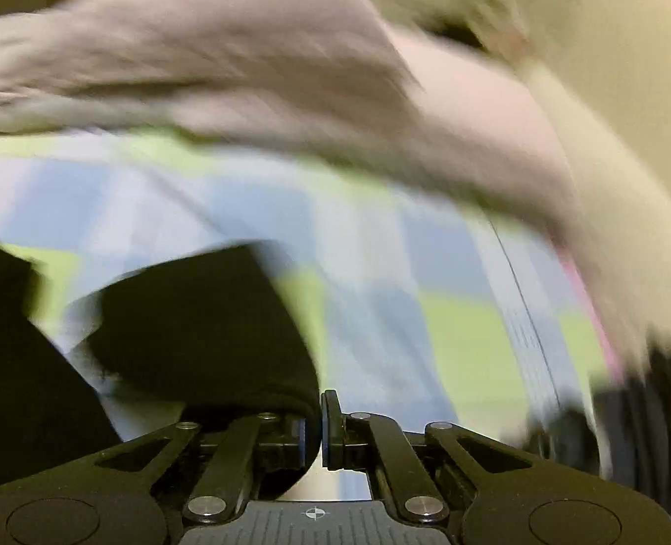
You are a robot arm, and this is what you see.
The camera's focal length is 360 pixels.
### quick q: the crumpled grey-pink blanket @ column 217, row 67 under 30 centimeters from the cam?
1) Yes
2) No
2

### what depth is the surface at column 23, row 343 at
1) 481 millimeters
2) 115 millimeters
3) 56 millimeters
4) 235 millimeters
4

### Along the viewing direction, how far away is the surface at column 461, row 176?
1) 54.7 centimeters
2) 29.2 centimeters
1

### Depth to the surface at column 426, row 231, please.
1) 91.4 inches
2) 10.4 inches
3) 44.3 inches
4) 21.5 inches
4

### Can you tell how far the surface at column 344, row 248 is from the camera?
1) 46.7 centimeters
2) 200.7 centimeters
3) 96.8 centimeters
1

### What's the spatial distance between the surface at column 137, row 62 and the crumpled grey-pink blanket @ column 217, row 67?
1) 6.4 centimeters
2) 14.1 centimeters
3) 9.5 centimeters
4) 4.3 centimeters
2

